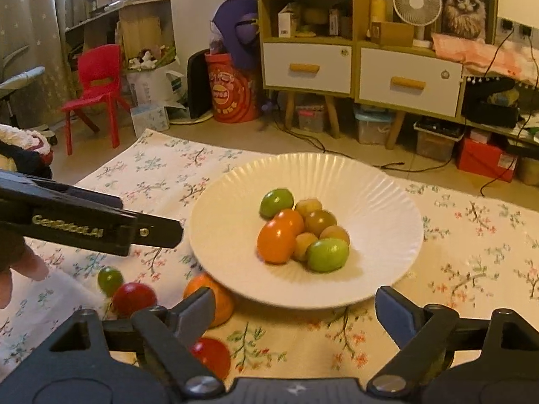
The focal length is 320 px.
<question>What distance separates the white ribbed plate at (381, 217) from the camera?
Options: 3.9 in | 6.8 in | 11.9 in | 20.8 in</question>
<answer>11.9 in</answer>
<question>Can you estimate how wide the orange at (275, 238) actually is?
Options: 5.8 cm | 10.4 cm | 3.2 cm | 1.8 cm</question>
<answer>3.2 cm</answer>
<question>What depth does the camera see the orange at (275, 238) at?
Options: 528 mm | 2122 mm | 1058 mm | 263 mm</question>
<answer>263 mm</answer>
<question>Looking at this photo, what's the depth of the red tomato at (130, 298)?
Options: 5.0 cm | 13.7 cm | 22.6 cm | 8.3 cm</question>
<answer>22.6 cm</answer>
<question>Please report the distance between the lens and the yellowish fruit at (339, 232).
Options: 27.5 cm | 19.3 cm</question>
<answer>27.5 cm</answer>
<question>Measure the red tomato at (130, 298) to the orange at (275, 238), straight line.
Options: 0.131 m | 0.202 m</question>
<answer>0.131 m</answer>
